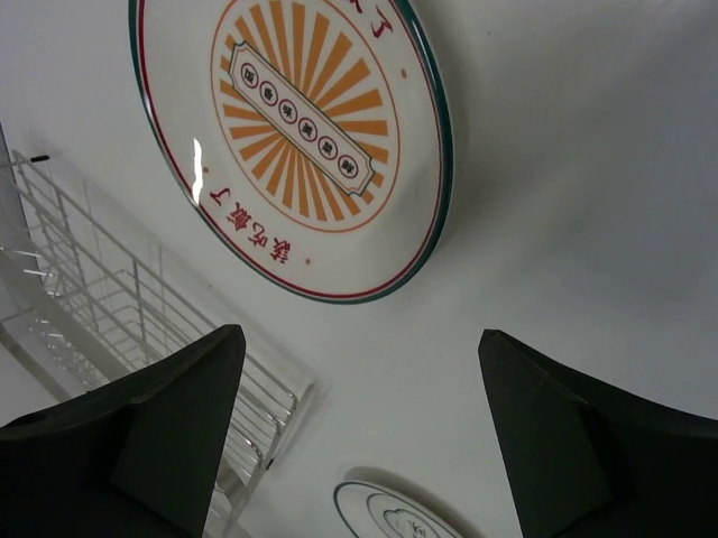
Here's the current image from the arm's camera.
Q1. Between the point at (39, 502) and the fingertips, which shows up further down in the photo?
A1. the point at (39, 502)

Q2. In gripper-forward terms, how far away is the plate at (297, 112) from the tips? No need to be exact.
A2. 5 in

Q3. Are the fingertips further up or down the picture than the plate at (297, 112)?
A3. down

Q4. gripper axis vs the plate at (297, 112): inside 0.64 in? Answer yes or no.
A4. no

